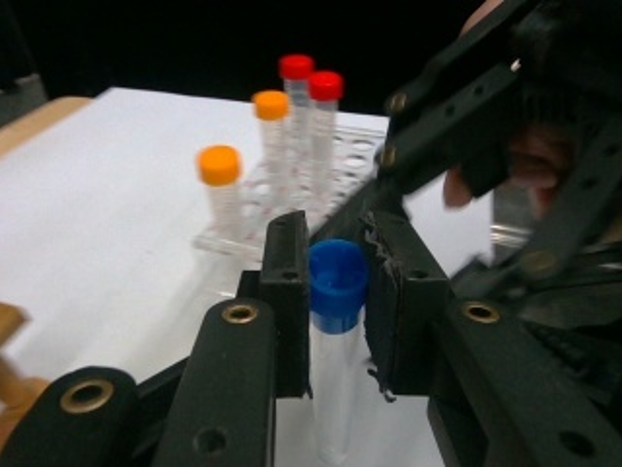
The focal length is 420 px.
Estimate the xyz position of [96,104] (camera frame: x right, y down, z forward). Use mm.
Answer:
(-285, -171, 547)

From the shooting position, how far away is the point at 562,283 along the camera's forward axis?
102 mm

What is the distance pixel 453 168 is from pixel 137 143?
398mm

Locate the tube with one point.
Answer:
(335, 390)

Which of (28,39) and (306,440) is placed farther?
(28,39)

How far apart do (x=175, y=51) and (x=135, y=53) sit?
6.06 inches

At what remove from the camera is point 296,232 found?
0.095 metres

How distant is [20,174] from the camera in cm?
41.7

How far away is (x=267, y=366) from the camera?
2.30 inches

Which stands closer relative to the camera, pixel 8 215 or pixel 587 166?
pixel 587 166

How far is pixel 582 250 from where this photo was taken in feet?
0.340

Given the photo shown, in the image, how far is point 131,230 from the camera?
34.9 centimetres

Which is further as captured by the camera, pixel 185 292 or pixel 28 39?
pixel 28 39

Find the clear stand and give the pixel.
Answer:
[350,160]

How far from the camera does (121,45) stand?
118.6cm

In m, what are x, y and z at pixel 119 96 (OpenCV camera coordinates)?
(-0.262, -0.187, 0.565)

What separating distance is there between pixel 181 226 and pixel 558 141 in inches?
11.23

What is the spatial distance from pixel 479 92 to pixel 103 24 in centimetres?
132.6

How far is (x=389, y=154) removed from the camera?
0.144 metres
